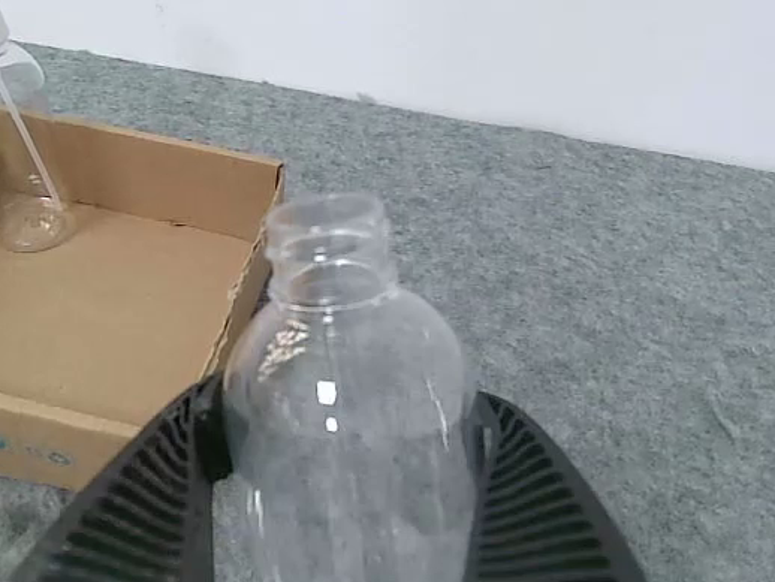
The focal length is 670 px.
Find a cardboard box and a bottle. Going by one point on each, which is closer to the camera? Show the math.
Cardboard box: pixel (20, 364), depth ≈ 29.0 cm
Bottle: pixel (349, 397), depth ≈ 11.2 cm
Comparison: 11.2 < 29.0
Answer: bottle
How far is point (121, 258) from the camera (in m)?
0.341
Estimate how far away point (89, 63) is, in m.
0.470
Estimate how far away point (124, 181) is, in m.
0.349
